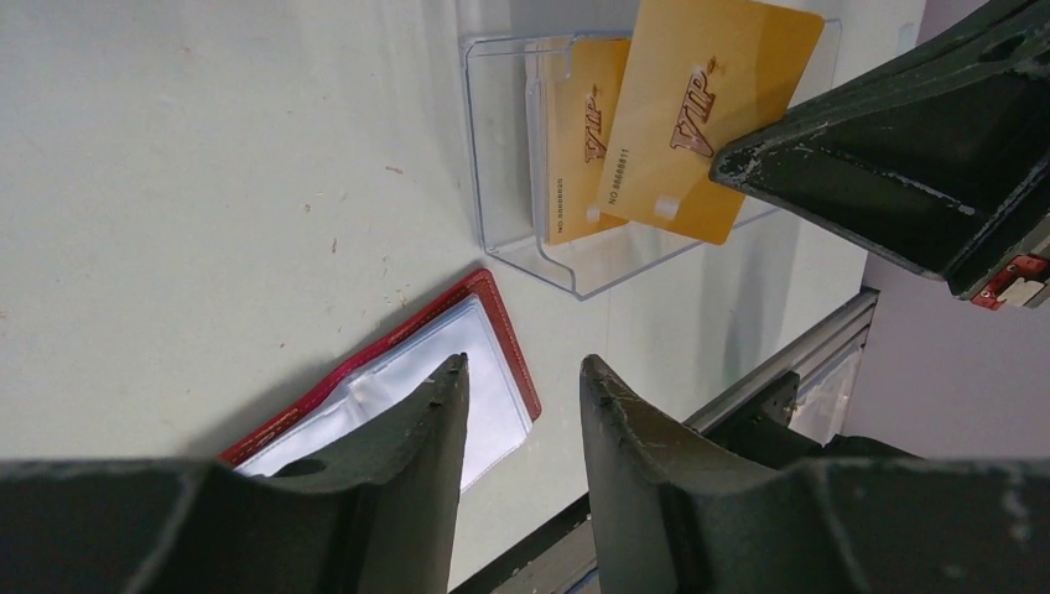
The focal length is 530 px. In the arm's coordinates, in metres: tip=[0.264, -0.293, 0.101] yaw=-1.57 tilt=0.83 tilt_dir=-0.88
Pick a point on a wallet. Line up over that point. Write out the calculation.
Wallet: pixel (461, 324)
Going straight down, the gripper lands at: (375, 280)
Error right in the image: about 0.033 m
Error up in the image: about -0.027 m
Image right, in the arm's axes = (cos(yaw), sin(yaw)) = (cos(-1.57), sin(-1.57)) = (0.001, -1.000)
Image up, in the arm's axes = (-sin(yaw), cos(yaw)) = (1.000, 0.001)
Move = error right * image right + error up * image up = 0.033 * (0.001, -1.000) + (-0.027) * (1.000, 0.001) = (-0.027, -0.033) m
New position = tip + move = (0.264, -0.293) + (-0.027, -0.033) = (0.237, -0.326) m
Distance to move = sqrt((-0.027)^2 + (-0.033)^2) = 0.043 m
Lined up before moving (within 0.02 m)? 0.043 >= 0.02, so no
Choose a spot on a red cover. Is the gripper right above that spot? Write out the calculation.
Red cover: pixel (476, 285)
Going straight down, the gripper lands at: (375, 280)
Error right in the image: about 0.047 m
Error up in the image: about -0.013 m
Image right, in the arm's axes = (cos(yaw), sin(yaw)) = (cos(-1.57), sin(-1.57)) = (0.001, -1.000)
Image up, in the arm's axes = (-sin(yaw), cos(yaw)) = (1.000, 0.001)
Move = error right * image right + error up * image up = 0.047 * (0.001, -1.000) + (-0.013) * (1.000, 0.001) = (-0.013, -0.047) m
New position = tip + move = (0.264, -0.293) + (-0.013, -0.047) = (0.251, -0.340) m
Distance to move = sqrt((-0.013)^2 + (-0.047)^2) = 0.049 m
Lined up (within 0.02 m)? 0.049 >= 0.02, so no
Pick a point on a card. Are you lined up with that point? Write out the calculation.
Card: pixel (581, 71)
Going straight down, the gripper lands at: (375, 280)
Error right in the image: about 0.090 m
Error up in the image: about 0.079 m
Image right, in the arm's axes = (cos(yaw), sin(yaw)) = (cos(-1.57), sin(-1.57)) = (0.001, -1.000)
Image up, in the arm's axes = (-sin(yaw), cos(yaw)) = (1.000, 0.001)
Move = error right * image right + error up * image up = 0.090 * (0.001, -1.000) + 0.079 * (1.000, 0.001) = (0.079, -0.090) m
New position = tip + move = (0.264, -0.293) + (0.079, -0.090) = (0.343, -0.383) m
Distance to move = sqrt(0.079^2 + (-0.090)^2) = 0.120 m
Lined up (within 0.02 m)? 0.120 >= 0.02, so no
